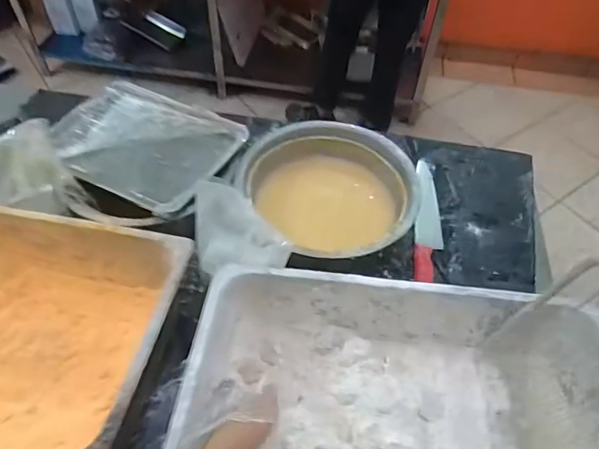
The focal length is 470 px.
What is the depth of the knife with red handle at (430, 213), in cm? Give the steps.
Opposite edges: (430, 165), (427, 282)
Actual size ≈ 22.7 cm
Size in the image = sqrt((430 - 427)^2 + (282 - 165)^2) = 117 px
Distance from the camera = focal length * actual size / size in the image = 470 * 22.7 / 117 = 91.2 cm
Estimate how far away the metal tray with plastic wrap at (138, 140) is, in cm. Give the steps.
Opposite edges: (51, 127), (248, 137)
Actual size ≈ 35.5 cm
Size in the image = sqrt((248 - 51)^2 + (137 - 127)^2) = 197 px
Distance from the camera = focal length * actual size / size in the image = 470 * 35.5 / 197 = 84.7 cm
